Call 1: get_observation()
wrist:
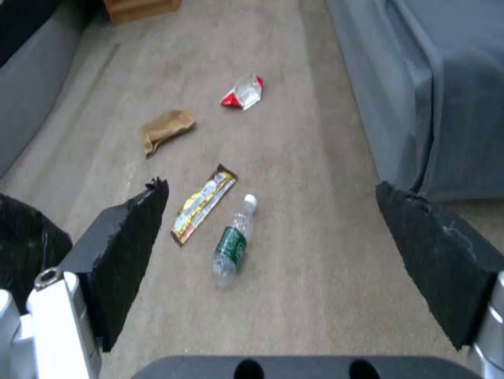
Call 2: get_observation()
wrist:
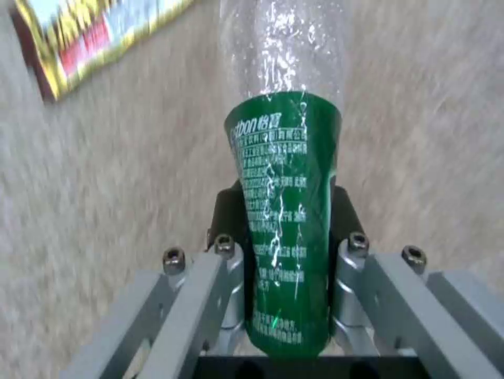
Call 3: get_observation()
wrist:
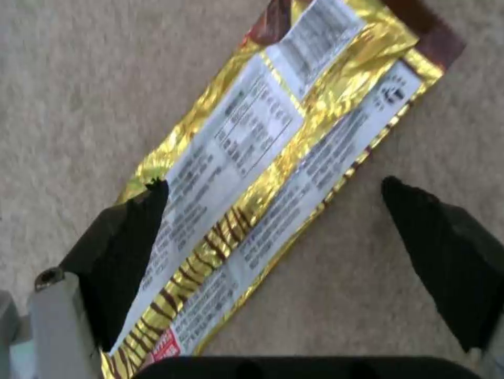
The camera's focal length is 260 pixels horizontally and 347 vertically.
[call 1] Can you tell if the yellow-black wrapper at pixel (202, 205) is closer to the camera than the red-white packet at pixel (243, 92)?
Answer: yes
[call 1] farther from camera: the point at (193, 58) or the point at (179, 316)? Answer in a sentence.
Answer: The point at (193, 58) is further away.
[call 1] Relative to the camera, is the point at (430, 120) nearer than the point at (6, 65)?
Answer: yes
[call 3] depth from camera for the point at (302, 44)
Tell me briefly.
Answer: Around 12.2 centimeters.
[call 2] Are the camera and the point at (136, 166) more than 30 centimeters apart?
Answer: no
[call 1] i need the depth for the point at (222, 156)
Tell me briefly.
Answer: Roughly 78.1 centimeters.
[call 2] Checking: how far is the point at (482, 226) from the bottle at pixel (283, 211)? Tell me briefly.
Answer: Somewhere around 16.6 centimeters.
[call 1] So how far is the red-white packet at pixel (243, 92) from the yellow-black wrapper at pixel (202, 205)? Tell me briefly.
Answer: Roughly 35.9 centimeters.
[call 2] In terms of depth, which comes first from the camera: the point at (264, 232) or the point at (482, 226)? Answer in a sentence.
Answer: It's the point at (264, 232).
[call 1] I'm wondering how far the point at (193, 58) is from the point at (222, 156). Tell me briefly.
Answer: Around 53.2 centimeters.
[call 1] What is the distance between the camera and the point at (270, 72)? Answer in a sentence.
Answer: It's roughly 97.1 centimeters from the lens.
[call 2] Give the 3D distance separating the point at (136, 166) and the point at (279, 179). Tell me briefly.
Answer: 10.7 centimeters
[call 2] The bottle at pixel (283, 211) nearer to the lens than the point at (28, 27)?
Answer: yes
